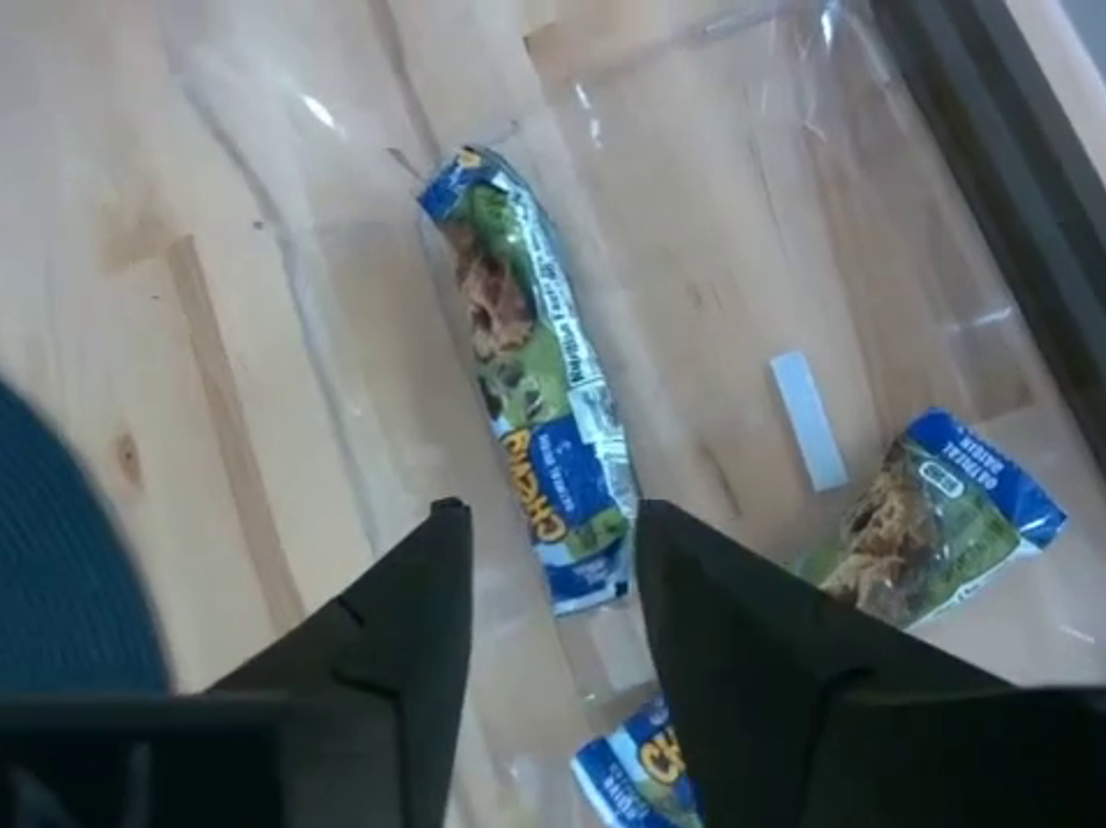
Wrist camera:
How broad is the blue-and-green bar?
3.3 cm.
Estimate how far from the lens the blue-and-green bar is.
20.3 cm.
